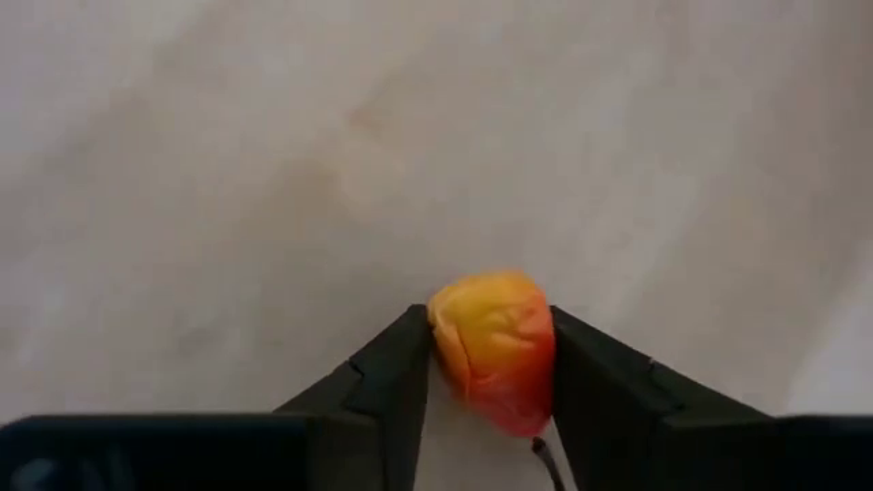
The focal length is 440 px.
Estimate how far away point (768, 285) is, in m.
0.127
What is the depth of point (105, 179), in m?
0.107
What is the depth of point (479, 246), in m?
0.117
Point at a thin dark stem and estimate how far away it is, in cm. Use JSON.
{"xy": [542, 457], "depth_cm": 10.6}
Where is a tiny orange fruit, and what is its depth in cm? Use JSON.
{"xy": [494, 347], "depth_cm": 8.8}
